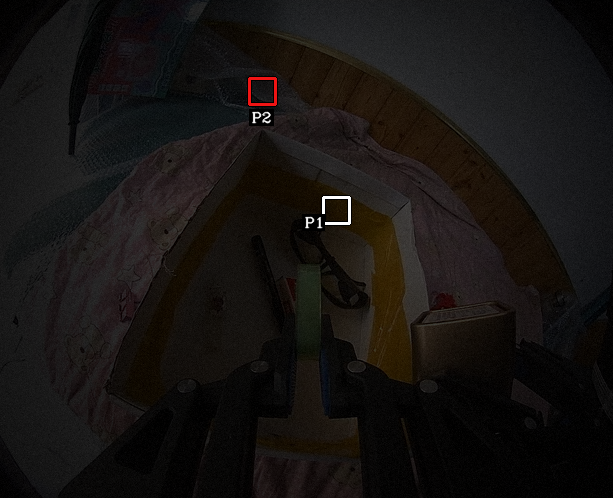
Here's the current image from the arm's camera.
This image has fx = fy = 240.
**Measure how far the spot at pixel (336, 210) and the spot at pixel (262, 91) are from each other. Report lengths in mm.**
Approximately 424 mm.

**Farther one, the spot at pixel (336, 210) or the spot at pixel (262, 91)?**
The spot at pixel (262, 91).

